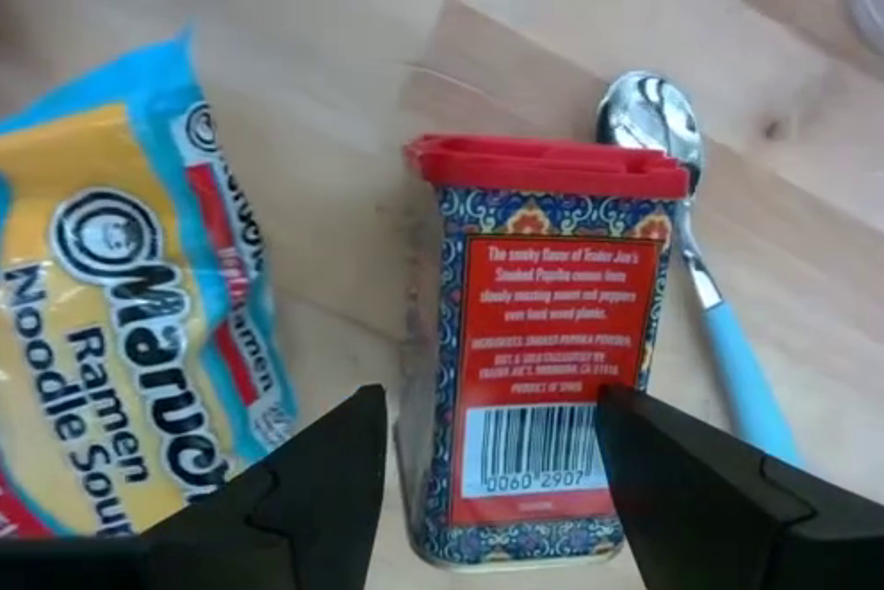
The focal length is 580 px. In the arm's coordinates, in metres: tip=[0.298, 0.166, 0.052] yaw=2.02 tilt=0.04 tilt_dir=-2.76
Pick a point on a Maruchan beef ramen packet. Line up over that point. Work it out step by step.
Maruchan beef ramen packet: at (86, 385)
Where the gripper would land: (506, 417)
Error right in the picture: about -0.091 m
Error up in the picture: about -0.002 m
Picture right, in the arm's axes = (cos(yaw), sin(yaw)) = (cos(2.02), sin(2.02)) = (-0.434, 0.901)
Picture up, in the arm's axes = (-sin(yaw), cos(yaw)) = (-0.901, -0.434)
Move = error right * picture right + error up * picture up = -0.091 * (-0.434, 0.901) + (-0.002) * (-0.901, -0.434) = (0.041, -0.081) m
Goal = tip + move = (0.298, 0.166) + (0.041, -0.081) = (0.339, 0.085) m
Length of the move = sqrt(0.041^2 + (-0.081)^2) = 0.091 m
Lined up before moving (within 0.02 m)? 0.091 >= 0.02, so no
